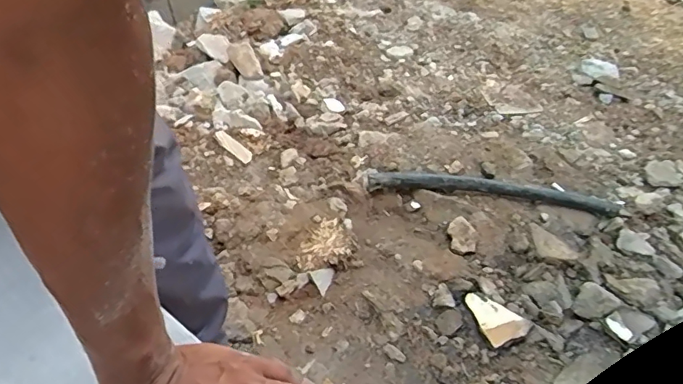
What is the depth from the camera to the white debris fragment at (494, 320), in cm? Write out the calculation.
Edge pixels: (464, 298), (527, 333)
True size across the line of sight ≈ 11.3 cm
Size in the image = √((527 - 464)² + (333 - 298)²) = 72 px
Focal length ≈ 510 px
Distance = focal length · true size / size in the image = 510 · 11.3 / 72 = 80.0 cm
